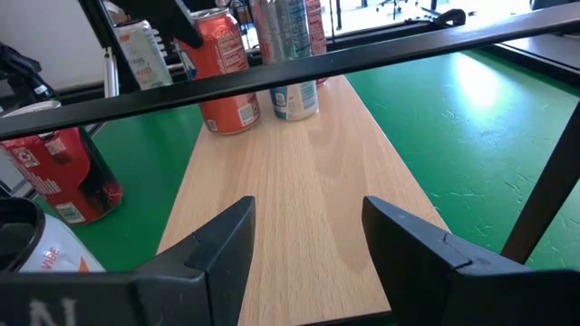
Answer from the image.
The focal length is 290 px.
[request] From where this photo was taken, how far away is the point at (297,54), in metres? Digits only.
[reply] 0.312
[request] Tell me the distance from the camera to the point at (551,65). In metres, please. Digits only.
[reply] 0.423
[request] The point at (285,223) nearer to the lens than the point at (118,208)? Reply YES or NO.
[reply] YES
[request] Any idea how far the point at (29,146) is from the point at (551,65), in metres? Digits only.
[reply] 0.648
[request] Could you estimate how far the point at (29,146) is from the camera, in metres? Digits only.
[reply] 0.259
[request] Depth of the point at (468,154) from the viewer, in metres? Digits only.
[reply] 0.316
